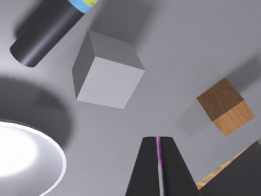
Measured from the camera, the point at (x=239, y=100) is 253 millimeters away.
The bowl at (x=13, y=159) sits 272 millimeters from the camera.
The range offset of the point at (x=56, y=155) beyond the cube at (x=106, y=70) is 71 millimeters.
The range from the camera to the battery at (x=48, y=30) is 177 millimeters.
From the camera's viewpoint, the farther of the point at (x=72, y=189) and the point at (x=234, y=83) is the point at (x=72, y=189).
From the lens, the point at (x=117, y=44) is about 210 millimeters away.
In this image, the depth of the point at (x=209, y=18) is roughly 225 millimeters.
